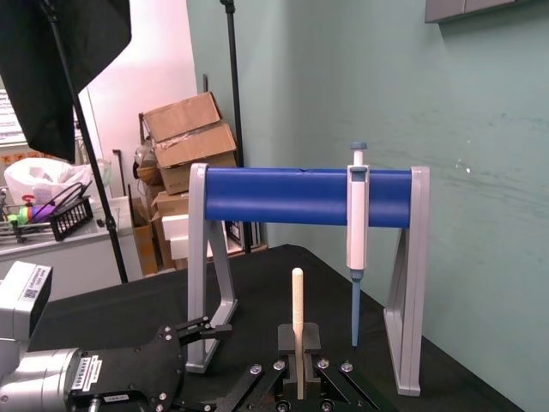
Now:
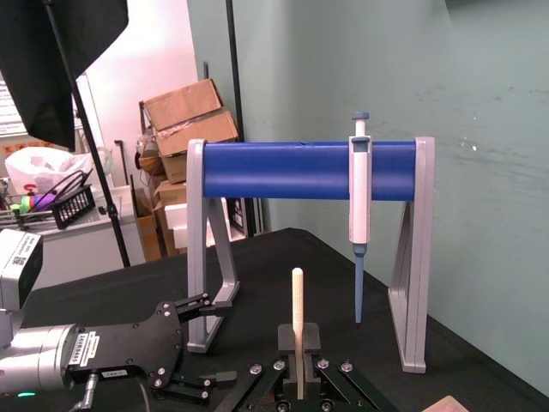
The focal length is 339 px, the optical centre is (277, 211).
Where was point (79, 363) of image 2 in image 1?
[82, 388]
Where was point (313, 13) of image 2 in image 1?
[312, 33]
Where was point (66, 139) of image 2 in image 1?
[67, 153]
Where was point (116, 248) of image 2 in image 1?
[113, 261]
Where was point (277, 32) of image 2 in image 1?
[277, 49]
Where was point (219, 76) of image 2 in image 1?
[218, 90]
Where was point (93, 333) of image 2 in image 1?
[95, 357]
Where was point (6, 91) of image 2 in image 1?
[6, 99]
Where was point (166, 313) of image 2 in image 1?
[168, 337]
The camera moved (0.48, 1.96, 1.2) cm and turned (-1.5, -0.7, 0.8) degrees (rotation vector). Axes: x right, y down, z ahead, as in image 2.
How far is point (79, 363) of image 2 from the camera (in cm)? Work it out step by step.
Same point in image 1: (82, 388)
Lens distortion: small
Corrected for the turn = (82, 388) rotated by (1.5, 0.7, -0.8) degrees = (92, 378)
Disparity in y = 378 - 363 = 15 px
Pixels from centre = 378 - 211 = 167 px
Depth = (focal length × move down - pixels from centre × move ahead) / disparity = (339 × 1.96 - 167 × 1.2) / 15 = (664.44 - 200.4) / 15 = 464.04 / 15 = 30.9 cm
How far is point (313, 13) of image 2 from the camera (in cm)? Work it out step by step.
Same point in image 1: (312, 33)
Lens distortion: small
Corrected for the turn = (312, 33) rotated by (1.5, 0.7, -0.8) degrees = (314, 21)
Disparity in y = 21 - 13 = 8 px, too small to triangulate
Depth by eye ≈ 106.6 cm
